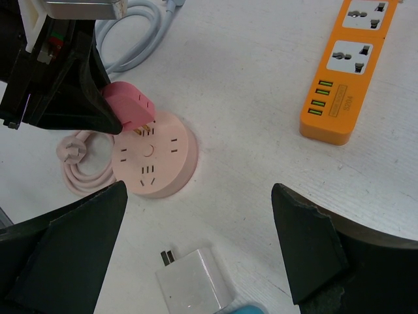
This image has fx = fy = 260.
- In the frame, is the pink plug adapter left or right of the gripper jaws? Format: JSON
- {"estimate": "left"}
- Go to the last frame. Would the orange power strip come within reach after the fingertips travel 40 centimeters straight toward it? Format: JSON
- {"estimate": true}
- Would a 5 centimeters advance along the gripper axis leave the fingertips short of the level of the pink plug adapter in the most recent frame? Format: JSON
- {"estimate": true}
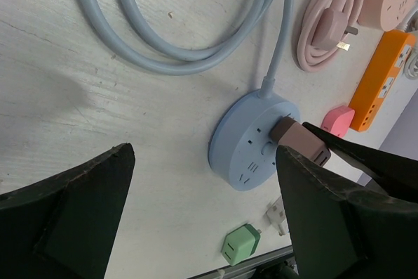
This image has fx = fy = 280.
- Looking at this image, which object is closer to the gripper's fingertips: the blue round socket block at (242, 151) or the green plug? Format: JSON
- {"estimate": "blue round socket block"}
